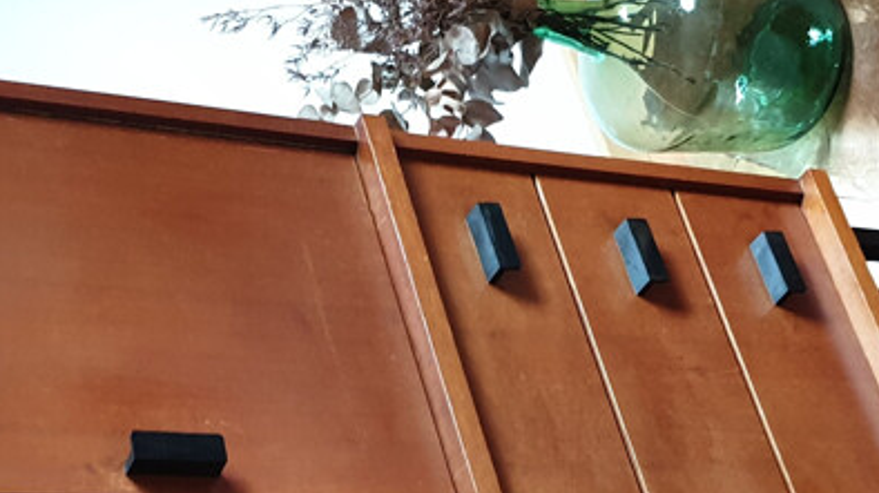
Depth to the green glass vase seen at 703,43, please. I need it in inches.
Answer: 107.8 inches.
